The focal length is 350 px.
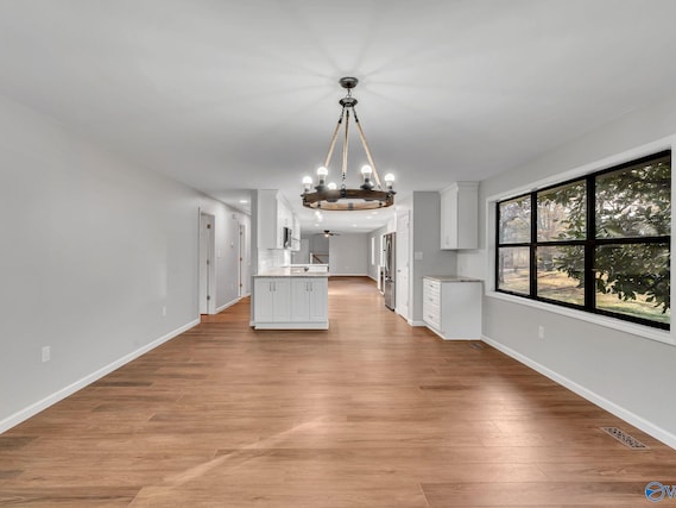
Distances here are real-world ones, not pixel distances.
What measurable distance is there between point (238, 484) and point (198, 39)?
2369 millimetres

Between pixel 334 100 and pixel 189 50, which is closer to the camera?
pixel 189 50

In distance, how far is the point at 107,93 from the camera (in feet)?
7.87

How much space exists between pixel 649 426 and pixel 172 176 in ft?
18.5

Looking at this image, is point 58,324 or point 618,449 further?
point 58,324

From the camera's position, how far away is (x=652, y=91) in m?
2.35

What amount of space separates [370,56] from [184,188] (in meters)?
4.39

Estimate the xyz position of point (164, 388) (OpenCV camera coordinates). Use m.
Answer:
(-1.62, 1.25, 3.30)

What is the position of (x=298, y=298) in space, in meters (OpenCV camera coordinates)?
(-0.64, 0.71, 5.75)

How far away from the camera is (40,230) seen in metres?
2.78

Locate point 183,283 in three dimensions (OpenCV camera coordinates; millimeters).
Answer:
(-2414, 464, 5531)

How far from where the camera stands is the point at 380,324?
6.26 metres

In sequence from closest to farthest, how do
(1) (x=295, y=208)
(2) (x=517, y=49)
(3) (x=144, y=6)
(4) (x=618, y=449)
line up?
(3) (x=144, y=6) < (2) (x=517, y=49) < (4) (x=618, y=449) < (1) (x=295, y=208)

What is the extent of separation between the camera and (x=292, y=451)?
2.27 meters

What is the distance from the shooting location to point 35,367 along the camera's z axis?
273 cm

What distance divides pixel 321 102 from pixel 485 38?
1.15 metres

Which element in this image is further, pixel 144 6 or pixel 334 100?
pixel 334 100

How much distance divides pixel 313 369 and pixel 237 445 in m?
1.57

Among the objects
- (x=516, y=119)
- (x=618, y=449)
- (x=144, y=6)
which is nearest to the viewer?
(x=144, y=6)

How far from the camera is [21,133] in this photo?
2610 mm

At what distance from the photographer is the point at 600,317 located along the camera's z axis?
3.01 m

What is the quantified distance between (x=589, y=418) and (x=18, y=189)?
4612mm

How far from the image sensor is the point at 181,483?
196cm
